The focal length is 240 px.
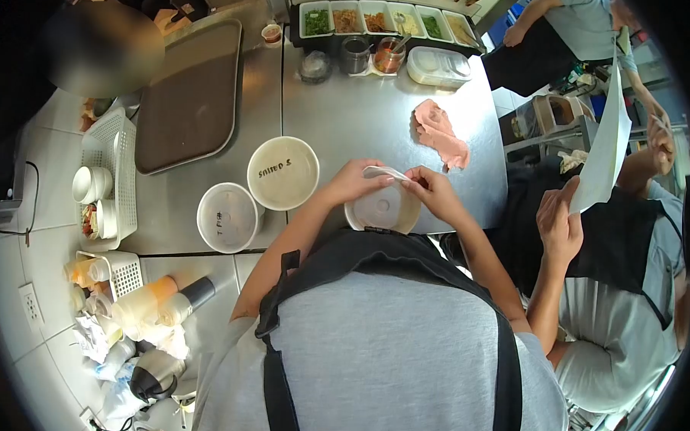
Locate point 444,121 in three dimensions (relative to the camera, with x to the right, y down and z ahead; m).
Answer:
(0.222, -0.213, 0.465)

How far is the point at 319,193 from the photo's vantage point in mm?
389

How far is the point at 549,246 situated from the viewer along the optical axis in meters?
0.231

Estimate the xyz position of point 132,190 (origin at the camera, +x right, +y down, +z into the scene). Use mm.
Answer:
(-606, -83, 462)

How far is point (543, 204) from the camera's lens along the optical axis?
0.820 ft

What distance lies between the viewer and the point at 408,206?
1.365ft

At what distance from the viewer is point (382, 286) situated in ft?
0.675

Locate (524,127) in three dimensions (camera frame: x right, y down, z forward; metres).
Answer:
(1.030, -0.526, 0.991)

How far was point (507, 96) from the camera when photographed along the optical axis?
137.6 cm

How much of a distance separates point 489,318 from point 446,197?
8.77 inches

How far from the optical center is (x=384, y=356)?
15.4cm

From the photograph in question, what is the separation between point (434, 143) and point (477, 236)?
257mm

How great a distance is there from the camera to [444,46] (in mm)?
424

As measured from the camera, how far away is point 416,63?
0.449m

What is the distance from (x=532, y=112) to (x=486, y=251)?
47.22 inches

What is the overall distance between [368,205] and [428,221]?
0.171 meters

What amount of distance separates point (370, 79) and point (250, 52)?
1.092 feet

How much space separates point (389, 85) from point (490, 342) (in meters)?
0.594
